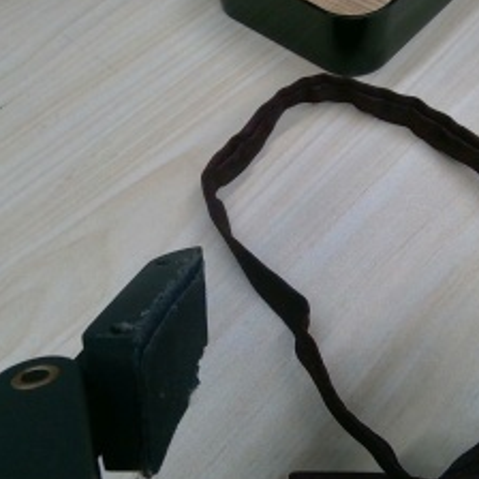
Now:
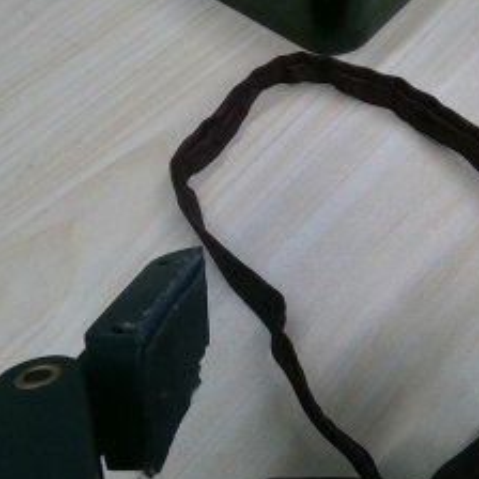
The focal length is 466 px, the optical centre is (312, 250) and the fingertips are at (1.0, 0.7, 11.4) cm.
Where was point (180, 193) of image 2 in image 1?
[210, 203]
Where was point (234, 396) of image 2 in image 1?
[259, 394]
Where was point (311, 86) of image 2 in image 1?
[332, 105]
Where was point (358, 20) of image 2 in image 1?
[376, 44]
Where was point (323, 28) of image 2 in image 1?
[344, 52]
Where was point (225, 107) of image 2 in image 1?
[252, 125]
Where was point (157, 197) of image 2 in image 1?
[187, 208]
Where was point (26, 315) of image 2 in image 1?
[65, 316]
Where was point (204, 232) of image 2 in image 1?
[232, 240]
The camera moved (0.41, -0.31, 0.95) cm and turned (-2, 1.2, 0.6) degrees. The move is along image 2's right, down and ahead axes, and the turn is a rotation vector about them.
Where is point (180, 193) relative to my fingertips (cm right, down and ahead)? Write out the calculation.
Same point in image 1: (210, 203)
Lens distortion: small
With the camera's turn undone = (210, 203) rotated by (2, -1.2, -0.6) degrees = (199, 187)
Shift in x = 199 − 180 = 19 px
Pixels from centre = 199 − 312 = -113 px
Depth = (focal length × move right − pixels from centre × move ahead) / shift = (466 × 0.41 − (-113) × 0.95) / 19 = (191.06 − (-107.35)) / 19 = 298.41 / 19 = 15.7 cm
Right of the camera = (x − centre x) × depth / focal length = (180 − 312) × 15.7 / 466 = -4.4 cm
Down from the camera = (y − centre y) × depth / focal length = (193 − 250) × 15.7 / 466 = -1.9 cm
From the fingertips = (right, down, depth) − fingertips = (-4.4, -1.9, 15.7) − (1.0, 0.7, 11.4) = (-5.4, -2.6, 4.3) cm
Would the fingertips close on that exact spot? no
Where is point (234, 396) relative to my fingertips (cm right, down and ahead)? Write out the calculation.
Same point in image 1: (259, 394)
Lens distortion: small
With the camera's turn undone = (259, 394) rotated by (2, -1.2, -0.6) degrees = (251, 377)
Shift in y = 377 − 396 = -19 px
Pixels from centre = 377 − 250 = 127 px
Depth = (focal length × move down − pixels from centre × move ahead) / shift = (466 × (-0.31) − 127 × 0.95) / (-19) = (-144.46 − 120.65) / (-19) = -265.11 / (-19) = 14.0 cm
Right of the camera = (x − centre x) × depth / focal length = (234 − 312) × 14.0 / 466 = -2.3 cm
Down from the camera = (y − centre y) × depth / focal length = (396 − 250) × 14.0 / 466 = 4.4 cm
From the fingertips = (right, down, depth) − fingertips = (-2.3, 4.4, 14.0) − (1.0, 0.7, 11.4) = (-3.3, 3.7, 2.6) cm
Would the fingertips close on that exact spot? no
